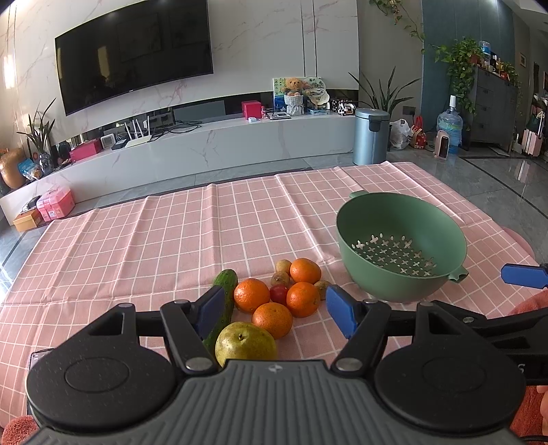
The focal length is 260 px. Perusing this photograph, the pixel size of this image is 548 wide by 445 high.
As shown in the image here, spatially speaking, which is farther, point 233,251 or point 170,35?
point 170,35

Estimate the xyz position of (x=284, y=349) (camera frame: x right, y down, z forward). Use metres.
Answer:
(0.011, 0.139, 0.271)

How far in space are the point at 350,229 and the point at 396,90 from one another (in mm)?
2070

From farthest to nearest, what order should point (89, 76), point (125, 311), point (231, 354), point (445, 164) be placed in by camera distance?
point (445, 164)
point (89, 76)
point (231, 354)
point (125, 311)

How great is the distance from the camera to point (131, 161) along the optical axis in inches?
60.17

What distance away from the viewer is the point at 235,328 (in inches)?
8.90

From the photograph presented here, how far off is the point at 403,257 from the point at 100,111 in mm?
2116

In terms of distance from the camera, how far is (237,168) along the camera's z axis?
5.704ft

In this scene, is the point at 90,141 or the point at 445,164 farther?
the point at 445,164

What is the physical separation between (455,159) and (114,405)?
8.304ft

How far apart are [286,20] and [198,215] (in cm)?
177.4

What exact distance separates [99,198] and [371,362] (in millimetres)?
2049

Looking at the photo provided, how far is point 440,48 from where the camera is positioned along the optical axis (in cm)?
155.2

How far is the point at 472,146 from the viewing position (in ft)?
6.94

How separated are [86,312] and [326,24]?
218.3 cm

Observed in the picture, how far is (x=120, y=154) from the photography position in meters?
1.48

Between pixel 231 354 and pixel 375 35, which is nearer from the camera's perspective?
pixel 231 354

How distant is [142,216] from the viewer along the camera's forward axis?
20.81 inches

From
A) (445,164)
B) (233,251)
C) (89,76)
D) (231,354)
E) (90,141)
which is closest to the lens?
(231,354)

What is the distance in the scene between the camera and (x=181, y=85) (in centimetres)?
154.7

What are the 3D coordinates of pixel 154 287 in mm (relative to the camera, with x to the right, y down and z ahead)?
(-186, 89, 357)

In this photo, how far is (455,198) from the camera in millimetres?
521

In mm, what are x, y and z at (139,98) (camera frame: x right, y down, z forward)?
(-1002, -969, 1506)
